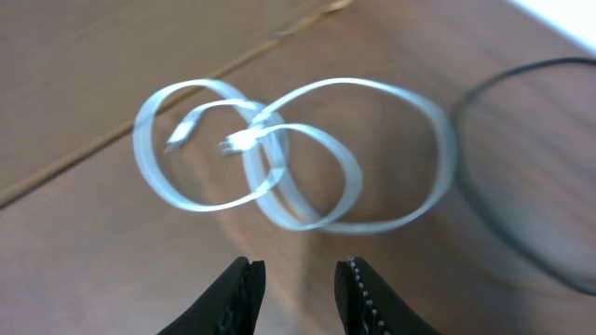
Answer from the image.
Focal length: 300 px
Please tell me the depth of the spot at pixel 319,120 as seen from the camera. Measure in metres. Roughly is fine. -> 0.25 metres.
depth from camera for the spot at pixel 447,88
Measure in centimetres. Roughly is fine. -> 26 centimetres.
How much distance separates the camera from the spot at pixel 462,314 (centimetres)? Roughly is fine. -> 19 centimetres.
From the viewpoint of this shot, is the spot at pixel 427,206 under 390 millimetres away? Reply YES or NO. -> YES.
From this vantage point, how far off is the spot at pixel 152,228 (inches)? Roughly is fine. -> 8 inches.
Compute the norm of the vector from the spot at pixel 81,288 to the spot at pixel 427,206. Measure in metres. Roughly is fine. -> 0.24 metres.
